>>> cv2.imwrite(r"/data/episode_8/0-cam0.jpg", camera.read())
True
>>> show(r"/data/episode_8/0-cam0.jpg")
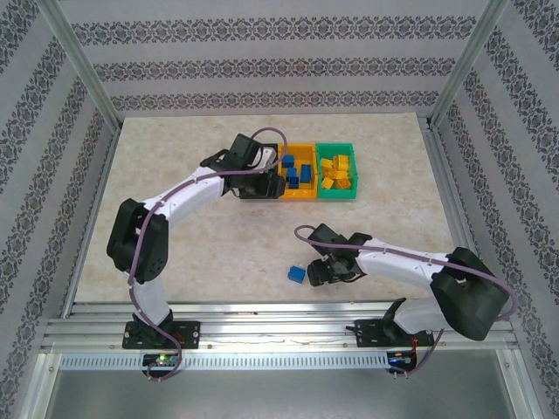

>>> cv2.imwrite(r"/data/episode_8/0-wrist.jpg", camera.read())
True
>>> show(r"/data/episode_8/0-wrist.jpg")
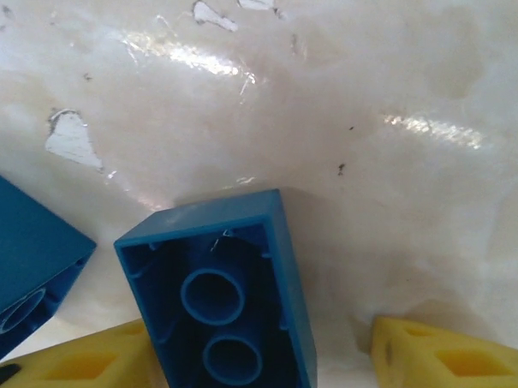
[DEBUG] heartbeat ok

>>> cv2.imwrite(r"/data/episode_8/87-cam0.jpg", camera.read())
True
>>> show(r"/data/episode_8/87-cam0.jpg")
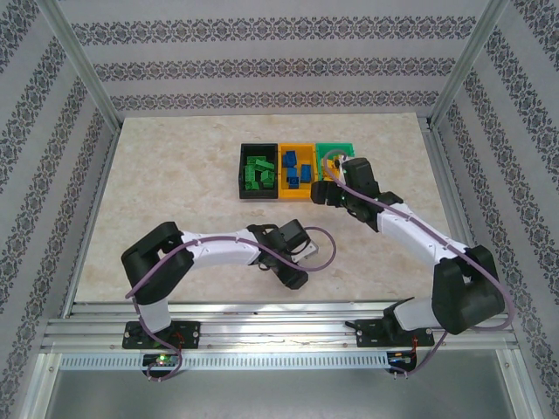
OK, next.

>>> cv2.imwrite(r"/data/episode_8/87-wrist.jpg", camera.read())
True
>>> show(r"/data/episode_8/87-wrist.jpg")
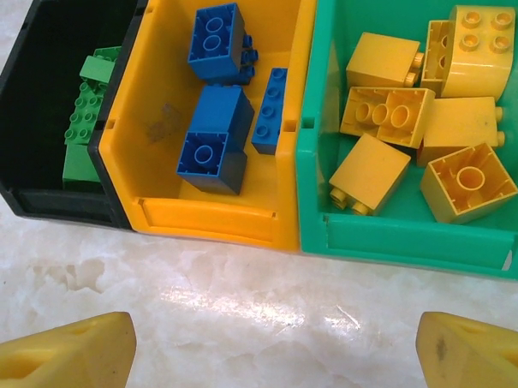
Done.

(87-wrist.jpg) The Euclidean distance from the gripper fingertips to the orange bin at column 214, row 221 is 5 inches.
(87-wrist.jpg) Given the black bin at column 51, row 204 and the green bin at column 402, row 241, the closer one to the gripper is the green bin.
